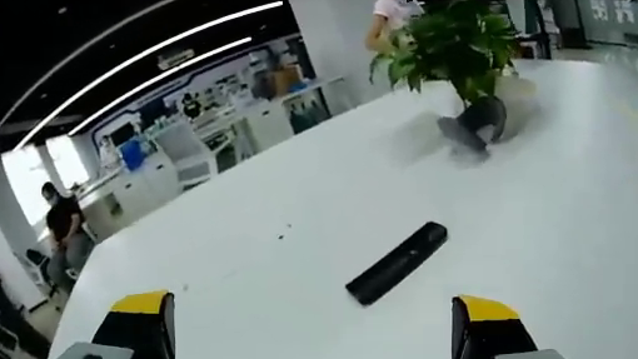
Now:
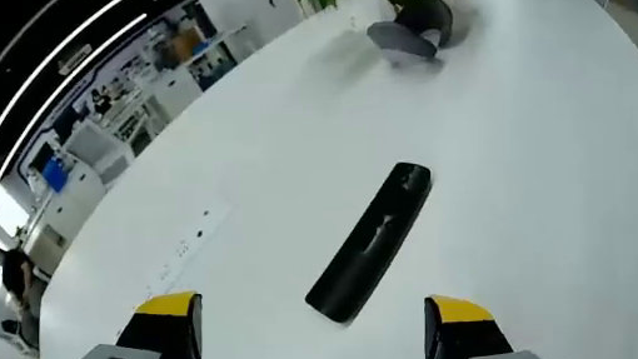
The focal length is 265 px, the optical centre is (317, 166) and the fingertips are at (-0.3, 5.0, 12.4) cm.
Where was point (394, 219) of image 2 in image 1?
[416, 254]
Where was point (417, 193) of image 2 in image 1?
[434, 243]
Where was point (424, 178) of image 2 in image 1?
[442, 235]
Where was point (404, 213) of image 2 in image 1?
[422, 253]
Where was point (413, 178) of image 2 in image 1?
[435, 233]
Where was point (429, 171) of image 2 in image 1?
[446, 232]
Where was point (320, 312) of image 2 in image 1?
[352, 294]
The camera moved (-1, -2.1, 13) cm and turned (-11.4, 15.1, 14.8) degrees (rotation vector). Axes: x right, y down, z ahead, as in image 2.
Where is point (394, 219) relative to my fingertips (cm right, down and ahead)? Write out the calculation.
Match in image 1: (416, 254)
Lens distortion: too large to triangulate
Depth ~ 20.5 cm
Right of the camera ~ 6.3 cm
Down from the camera ~ 4.3 cm
Offset = (right, down, depth) - fingertips = (6.3, 4.3, 20.5) - (-0.3, 5.0, 12.4) = (6.6, -0.7, 8.1) cm
Between the fingers? no
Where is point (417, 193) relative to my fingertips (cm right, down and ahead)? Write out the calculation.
Match in image 1: (434, 243)
Lens distortion: too large to triangulate
Depth ~ 21.4 cm
Right of the camera ~ 8.5 cm
Down from the camera ~ 2.3 cm
Offset = (right, down, depth) - fingertips = (8.5, 2.3, 21.4) - (-0.3, 5.0, 12.4) = (8.8, -2.7, 9.0) cm
Between the fingers? no
